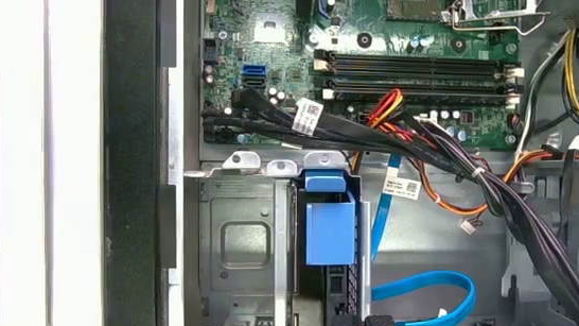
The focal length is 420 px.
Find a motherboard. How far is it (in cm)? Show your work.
Position in the image: (329, 9)
Edge pixels: (203, 25), (517, 32)
Size in pixels = √((517 - 203)² + (32 - 25)²) = 314 px
Actual size ≈ 24.1 cm
Depth = focal length × actual size / size in pixels = 420 × 24.1 / 314 = 32.2 cm
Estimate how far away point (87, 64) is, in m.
0.314
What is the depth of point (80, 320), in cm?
31.6
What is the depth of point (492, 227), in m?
0.348
